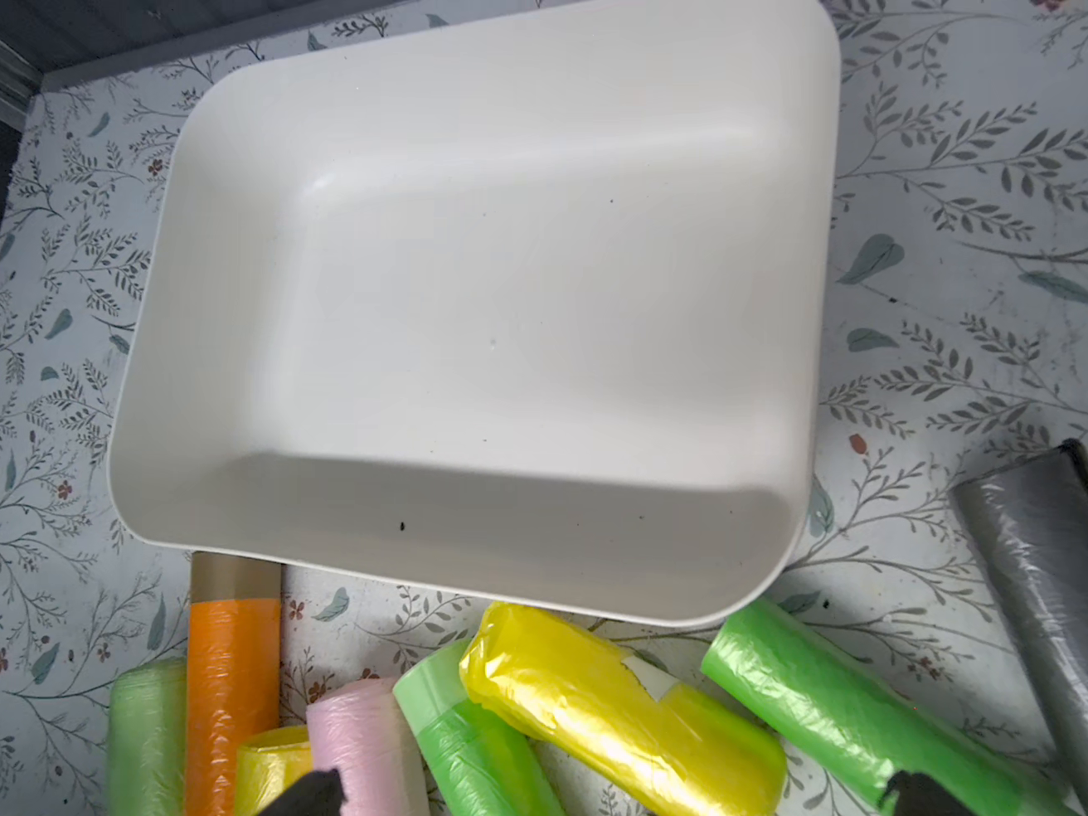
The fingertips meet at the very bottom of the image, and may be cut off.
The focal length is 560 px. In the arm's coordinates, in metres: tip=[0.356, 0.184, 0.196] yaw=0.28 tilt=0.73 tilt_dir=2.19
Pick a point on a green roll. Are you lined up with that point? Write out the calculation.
Green roll: pixel (775, 665)
Spot straight below the gripper: (726, 695)
Offset right in the image ≈ 0.021 m
Offset up in the image ≈ 0.013 m
Image right, in the arm's axes = (cos(yaw), sin(yaw)) = (cos(0.28), sin(0.28)) = (0.961, 0.276)
Image up, in the arm's axes = (-sin(yaw), cos(yaw)) = (-0.276, 0.961)
Move = offset right * image right + offset up * image up = 0.021 * (0.961, 0.276) + 0.013 * (-0.276, 0.961) = (0.017, 0.018) m
Goal = tip + move = (0.356, 0.184) + (0.017, 0.018) = (0.373, 0.202) m
Distance to move = sqrt(0.017^2 + 0.018^2) = 0.025 m
Lined up (within 0.02 m)? 0.025 >= 0.02, so no
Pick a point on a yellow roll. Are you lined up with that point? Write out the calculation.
Yellow roll: pixel (582, 696)
Spot straight below the gripper: (726, 695)
Offset right in the image ≈ -0.059 m
Offset up in the image ≈ -0.001 m
Image right, in the arm's axes = (cos(yaw), sin(yaw)) = (cos(0.28), sin(0.28)) = (0.961, 0.276)
Image up, in the arm's axes = (-sin(yaw), cos(yaw)) = (-0.276, 0.961)
Move = offset right * image right + offset up * image up = -0.059 * (0.961, 0.276) + (-0.001) * (-0.276, 0.961) = (-0.056, -0.017) m
Goal = tip + move = (0.356, 0.184) + (-0.056, -0.017) = (0.300, 0.167) m
Distance to move = sqrt((-0.056)^2 + (-0.017)^2) = 0.059 m
Lined up (within 0.02 m)? 0.059 >= 0.02, so no
